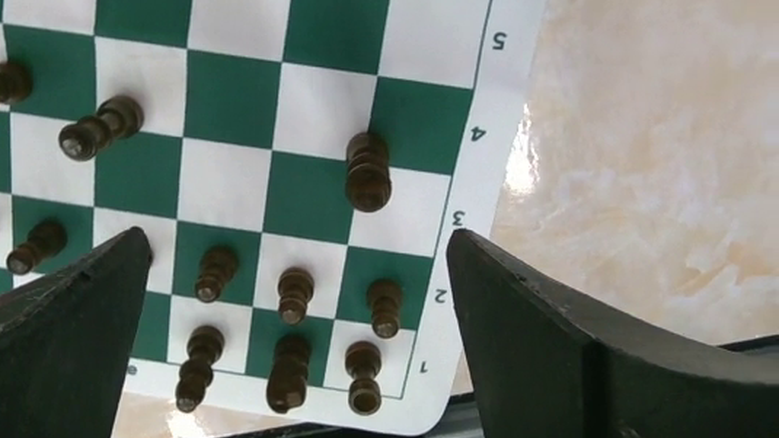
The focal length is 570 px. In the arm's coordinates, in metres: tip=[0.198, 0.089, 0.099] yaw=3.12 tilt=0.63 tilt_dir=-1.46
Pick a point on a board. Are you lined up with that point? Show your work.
Board: at (262, 47)
Where the gripper would land, going straight down: (321, 161)
Error right in the picture ≈ -0.023 m
Error up in the picture ≈ 0.046 m
Picture right, in the arm's axes = (cos(yaw), sin(yaw)) = (cos(3.12), sin(3.12)) = (-1.000, 0.022)
Picture up, in the arm's axes = (-sin(yaw), cos(yaw)) = (-0.022, -1.000)
Move = error right × picture right + error up × picture up = -0.023 × (-1.000, 0.022) + 0.046 × (-0.022, -1.000) = (0.022, -0.047) m
New position = tip + move = (0.198, 0.089) + (0.022, -0.047) = (0.220, 0.042) m
Length of the move = √(0.022² + (-0.047)²) = 0.052 m
Lined up (within 0.02 m)? 0.052 ≥ 0.02, so no
